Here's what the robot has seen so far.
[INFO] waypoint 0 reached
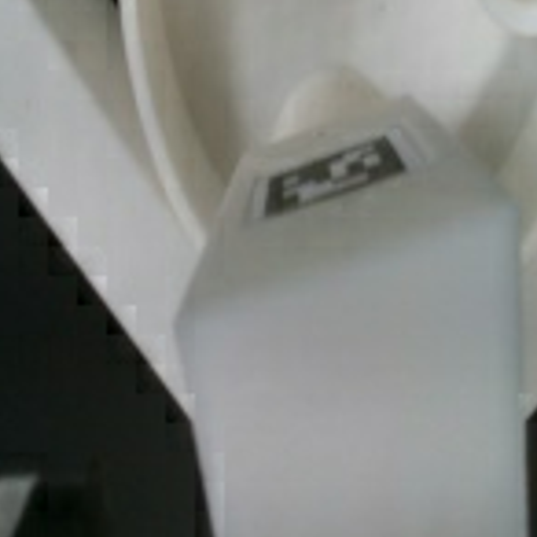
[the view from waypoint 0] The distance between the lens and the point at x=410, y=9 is 5 in.
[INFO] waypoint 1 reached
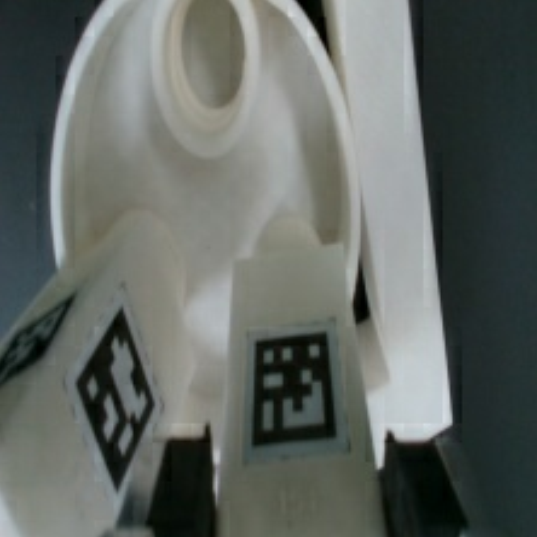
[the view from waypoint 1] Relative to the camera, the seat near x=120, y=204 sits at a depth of 6 in.
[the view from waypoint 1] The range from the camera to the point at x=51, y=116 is 6 in.
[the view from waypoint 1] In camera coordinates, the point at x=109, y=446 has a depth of 4 in.
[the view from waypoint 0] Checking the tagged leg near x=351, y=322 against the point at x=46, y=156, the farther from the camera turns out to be the point at x=46, y=156.
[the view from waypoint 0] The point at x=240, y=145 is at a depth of 6 in.
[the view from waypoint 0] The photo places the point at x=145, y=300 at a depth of 5 in.
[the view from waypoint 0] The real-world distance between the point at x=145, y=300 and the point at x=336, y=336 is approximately 3 in.
